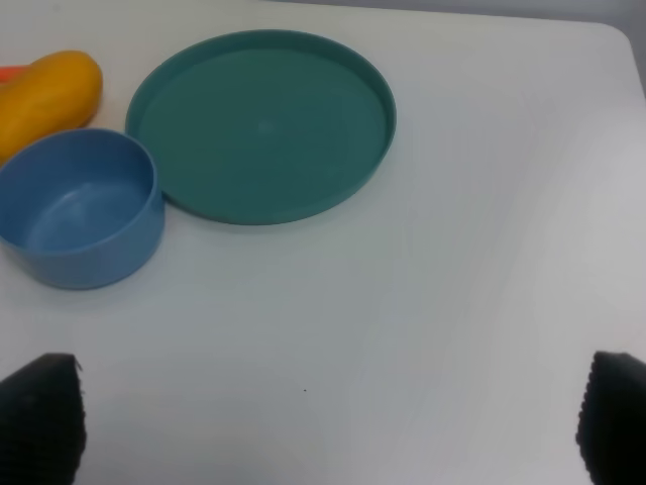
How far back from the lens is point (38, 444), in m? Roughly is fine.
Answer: 0.10 metres.
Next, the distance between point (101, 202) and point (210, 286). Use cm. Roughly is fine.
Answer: 12 centimetres.
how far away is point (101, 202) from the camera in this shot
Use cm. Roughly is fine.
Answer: 48 centimetres.
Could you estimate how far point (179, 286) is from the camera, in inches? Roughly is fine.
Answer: 17 inches.
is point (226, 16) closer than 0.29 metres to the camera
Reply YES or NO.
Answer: NO.
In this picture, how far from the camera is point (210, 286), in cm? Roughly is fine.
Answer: 44 centimetres.
